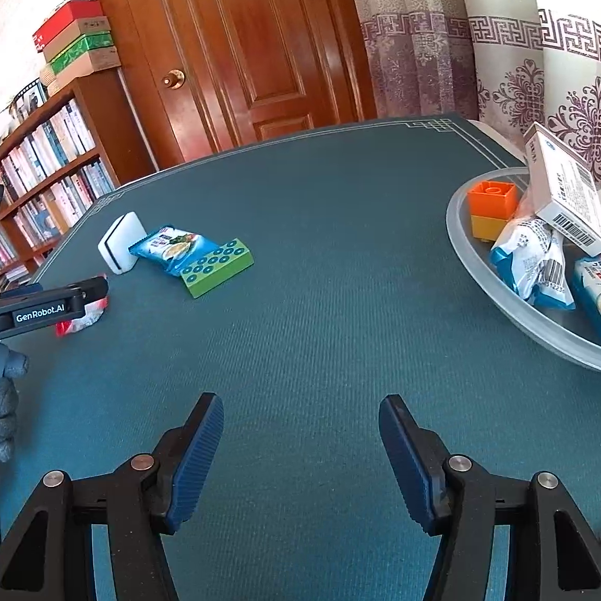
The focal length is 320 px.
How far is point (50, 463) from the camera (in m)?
0.173
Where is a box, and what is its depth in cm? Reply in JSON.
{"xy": [563, 193], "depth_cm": 14.1}
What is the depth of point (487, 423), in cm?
13.6
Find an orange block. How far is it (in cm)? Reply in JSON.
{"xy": [491, 197], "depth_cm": 18.8}
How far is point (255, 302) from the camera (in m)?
0.238
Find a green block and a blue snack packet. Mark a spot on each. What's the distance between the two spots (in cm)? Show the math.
Green block: at (233, 256), depth ≈ 26.0 cm
Blue snack packet: at (172, 247), depth ≈ 28.5 cm
Difference across the image ≈ 6.8 cm
Depth difference = 28.5 − 26.0 = 2.5 cm
Total distance = √(difference across the image² + depth difference²) = √(6.8² + 2.5²) = 7.2 cm
